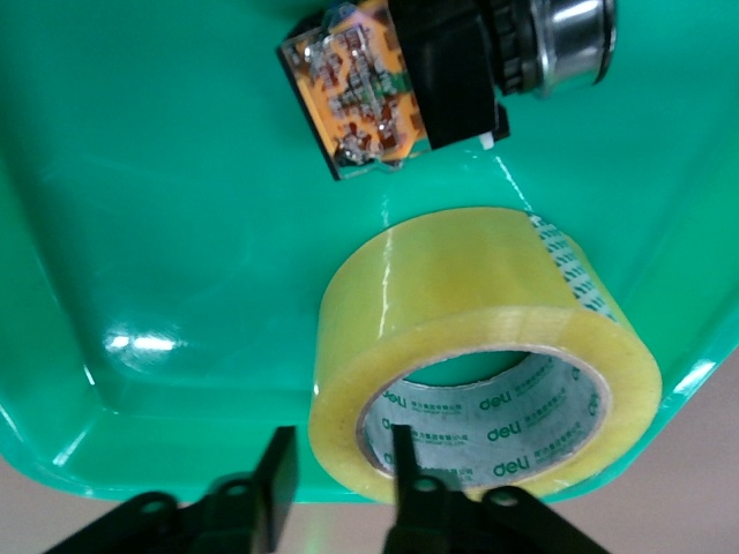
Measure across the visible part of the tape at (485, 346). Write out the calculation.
Real span ≈ 9.6 cm
Opposite edges: (316, 359), (646, 346)
Apparent span = sqrt((646 - 316)^2 + (359 - 346)^2) = 330 px
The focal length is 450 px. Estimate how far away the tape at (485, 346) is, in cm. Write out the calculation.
Depth = focal length * real span / apparent span = 450 * 9.6 / 330 = 13.1 cm
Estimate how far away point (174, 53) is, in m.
0.113
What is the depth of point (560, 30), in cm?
8.8
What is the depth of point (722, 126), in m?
0.131
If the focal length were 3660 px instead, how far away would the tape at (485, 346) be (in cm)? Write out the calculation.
Depth = focal length * real span / apparent span = 3660 * 9.6 / 330 = 106.5 cm
